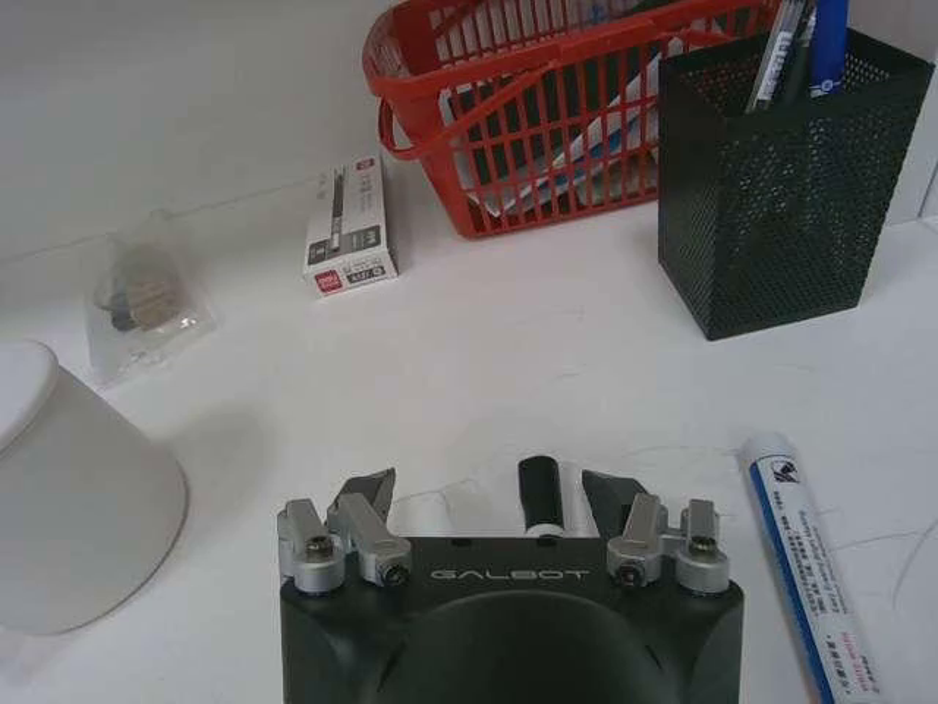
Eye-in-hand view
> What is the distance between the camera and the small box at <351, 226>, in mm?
~389 millimeters.
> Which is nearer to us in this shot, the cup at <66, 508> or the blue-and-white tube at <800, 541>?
The blue-and-white tube.
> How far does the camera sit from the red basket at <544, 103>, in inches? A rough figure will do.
~12 inches.
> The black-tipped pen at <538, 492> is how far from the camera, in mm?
~222 millimeters.
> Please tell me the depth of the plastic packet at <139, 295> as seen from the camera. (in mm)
~407 millimeters.
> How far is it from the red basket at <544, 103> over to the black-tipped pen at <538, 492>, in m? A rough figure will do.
~0.20 meters.
